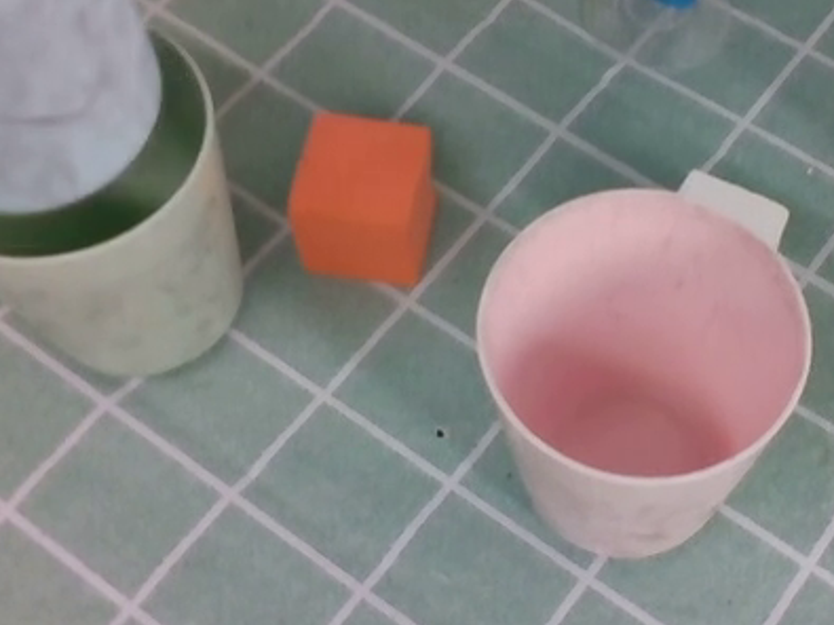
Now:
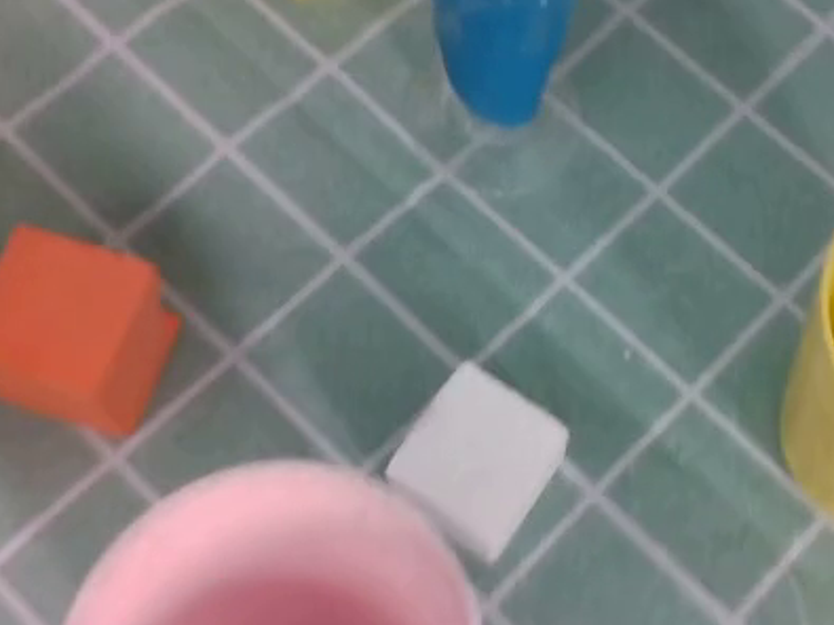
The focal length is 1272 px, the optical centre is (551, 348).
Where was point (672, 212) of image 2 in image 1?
[821, 62]
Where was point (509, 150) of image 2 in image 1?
[676, 34]
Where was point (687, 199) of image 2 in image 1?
[831, 52]
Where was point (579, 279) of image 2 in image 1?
[756, 122]
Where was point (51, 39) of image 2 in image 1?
[286, 2]
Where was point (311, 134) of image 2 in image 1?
[511, 44]
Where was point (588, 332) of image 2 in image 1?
[773, 160]
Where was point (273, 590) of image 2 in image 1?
[577, 353]
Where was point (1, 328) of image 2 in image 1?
[322, 183]
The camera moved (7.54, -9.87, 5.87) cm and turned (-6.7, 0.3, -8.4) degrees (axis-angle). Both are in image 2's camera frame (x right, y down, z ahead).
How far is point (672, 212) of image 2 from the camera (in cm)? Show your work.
Match in image 1: (821, 62)
Lens distortion: small
With the camera's turn undone = (821, 62) rotated by (6.7, -0.3, 8.4) degrees = (874, -54)
Parallax in y = -54 − 212 = -266 px
Pixels from centre = -54 − 348 = -402 px
Depth = (focal length × move down − pixels from centre × move ahead) ÷ parallax = (1272 × (-9.87) − (-402) × 5.87) ÷ (-266) = (-12554.64 − (-2359.74)) ÷ (-266) = -10194.9 ÷ (-266) = 38.3 cm
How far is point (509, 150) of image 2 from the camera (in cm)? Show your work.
Match in image 1: (676, 34)
Lens distortion: small
With the camera's turn undone = (676, 34) rotated by (6.7, -0.3, 8.4) degrees = (731, -106)
Parallax in y = -106 − 150 = -256 px
Pixels from centre = -106 − 348 = -454 px
Depth = (focal length × move down − pixels from centre × move ahead) ÷ parallax = (1272 × (-9.87) − (-454) × 5.87) ÷ (-256) = (-12554.64 − (-2664.98)) ÷ (-256) = -9889.66 ÷ (-256) = 38.6 cm
